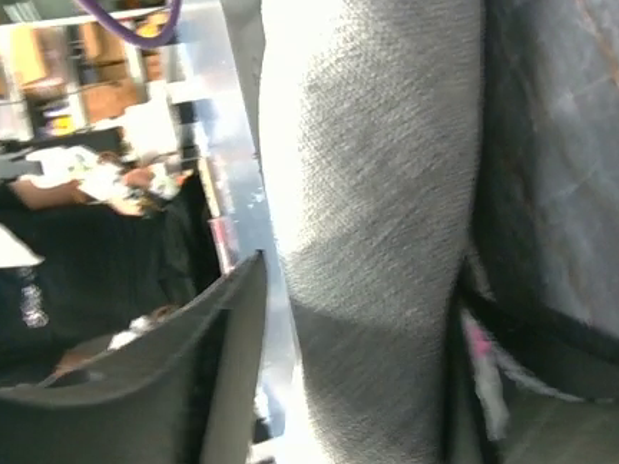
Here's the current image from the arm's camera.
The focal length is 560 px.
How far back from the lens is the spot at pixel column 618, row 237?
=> 8.4 cm
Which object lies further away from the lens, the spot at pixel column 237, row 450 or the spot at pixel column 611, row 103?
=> the spot at pixel column 237, row 450
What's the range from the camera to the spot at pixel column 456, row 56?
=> 9.7 cm
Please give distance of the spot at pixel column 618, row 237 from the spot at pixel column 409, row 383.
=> 5.1 cm
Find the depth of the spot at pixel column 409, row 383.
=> 11.5 cm
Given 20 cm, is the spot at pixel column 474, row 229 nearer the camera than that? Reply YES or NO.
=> YES
